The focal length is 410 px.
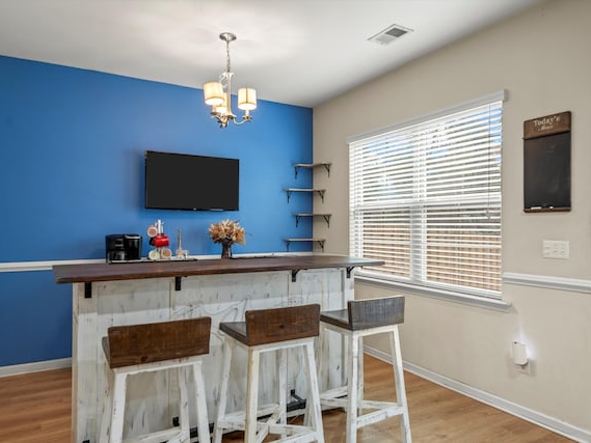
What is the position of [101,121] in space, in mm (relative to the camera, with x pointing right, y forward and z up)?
(-1904, 4065, 977)

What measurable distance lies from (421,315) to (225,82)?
9.85 feet

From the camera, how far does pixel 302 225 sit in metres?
5.23

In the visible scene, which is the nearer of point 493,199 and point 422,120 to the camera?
point 493,199

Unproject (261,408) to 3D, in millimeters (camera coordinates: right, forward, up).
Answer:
(-210, 2539, -1145)

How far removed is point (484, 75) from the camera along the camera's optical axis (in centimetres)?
313

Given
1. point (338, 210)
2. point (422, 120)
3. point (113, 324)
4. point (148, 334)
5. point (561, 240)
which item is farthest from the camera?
point (338, 210)

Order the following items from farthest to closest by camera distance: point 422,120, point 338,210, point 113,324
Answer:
point 338,210 > point 422,120 > point 113,324

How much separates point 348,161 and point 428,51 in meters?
1.46

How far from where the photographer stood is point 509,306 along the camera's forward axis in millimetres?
2910

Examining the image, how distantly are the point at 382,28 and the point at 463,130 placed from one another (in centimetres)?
102

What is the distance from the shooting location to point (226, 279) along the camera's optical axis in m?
2.53

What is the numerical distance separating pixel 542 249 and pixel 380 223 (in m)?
1.68

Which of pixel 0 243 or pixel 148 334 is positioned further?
pixel 0 243

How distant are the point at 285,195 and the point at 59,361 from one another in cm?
289

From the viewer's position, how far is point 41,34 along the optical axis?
3290 mm

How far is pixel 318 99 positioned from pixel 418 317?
8.99ft

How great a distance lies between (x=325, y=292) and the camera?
9.39 feet

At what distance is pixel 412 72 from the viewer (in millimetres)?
3764

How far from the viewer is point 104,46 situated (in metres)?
3.48

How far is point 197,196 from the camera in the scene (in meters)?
4.44

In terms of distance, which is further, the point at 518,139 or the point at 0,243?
the point at 0,243

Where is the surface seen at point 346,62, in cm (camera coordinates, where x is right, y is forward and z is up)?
(47, 381, 146)
